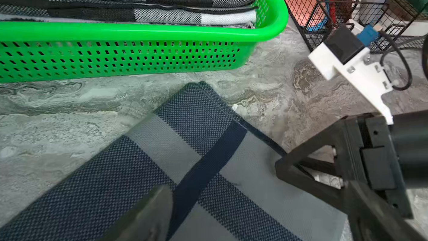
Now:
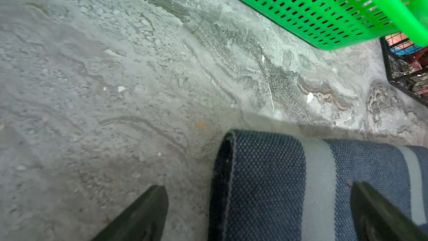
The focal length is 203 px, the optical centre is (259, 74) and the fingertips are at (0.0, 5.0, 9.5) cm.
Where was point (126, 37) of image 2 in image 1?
[81, 141]
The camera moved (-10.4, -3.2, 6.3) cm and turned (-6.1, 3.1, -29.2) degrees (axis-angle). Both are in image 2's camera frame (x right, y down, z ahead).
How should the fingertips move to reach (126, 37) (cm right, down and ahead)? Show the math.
Match in image 1: (81, 141)
Lens distortion: small
With the camera's turn undone = (81, 141) rotated by (6.1, -3.1, 29.2) degrees = (57, 20)
Parallax in x = 57 - 126 = -69 px
Pixels from centre = 57 - 259 = -202 px
Depth = (focal length × move right - pixels from centre × move ahead) / parallax = (203 × (-10.4) - (-202) × 6.3) / (-69) = (-2111.2 - (-1272.6)) / (-69) = -838.6 / (-69) = 12.2 cm
Right of the camera = (x - centre x) × depth / focal length = (126 - 259) × 12.2 / 203 = -8.0 cm
Down from the camera = (y - centre y) × depth / focal length = (37 - 74) × 12.2 / 203 = -2.2 cm
Offset = (right, down, depth) - fingertips = (-8.0, -2.2, 12.2) - (0.0, 5.0, 9.5) = (-8.0, -7.2, 2.7) cm
Between the fingers? no
